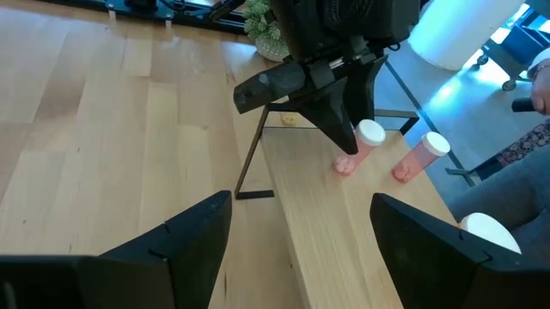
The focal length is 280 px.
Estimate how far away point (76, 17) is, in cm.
54.7
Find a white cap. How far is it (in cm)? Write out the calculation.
Pixel: (436, 144)
Endpoints: (426, 134), (446, 154)
Span in pixels = √((446 - 426)² + (154 - 134)²) = 28 px
Real span ≈ 2.7 cm
Depth = focal length · real span / span in pixels = 280 · 2.7 / 28 = 27.0 cm
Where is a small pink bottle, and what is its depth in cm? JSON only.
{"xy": [369, 131], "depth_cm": 26.7}
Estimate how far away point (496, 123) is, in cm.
253.6
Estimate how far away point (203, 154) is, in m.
0.434
